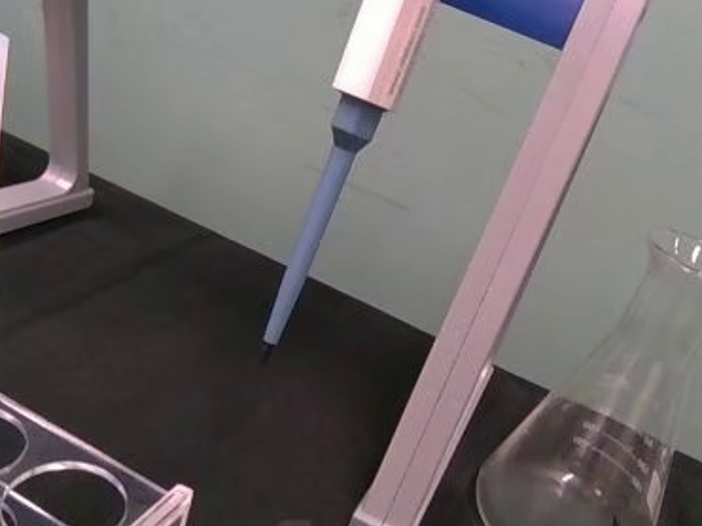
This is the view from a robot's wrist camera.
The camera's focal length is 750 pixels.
Distance of the point at x=583, y=220 from camera < 2000 millimetres?
Answer: yes
what depth is the point at x=398, y=292 at
Write numbers in words.
Answer: seven hundred ninety-nine millimetres
Is the point at x=496, y=315 or the point at x=351, y=350 the nearer one?
Answer: the point at x=496, y=315
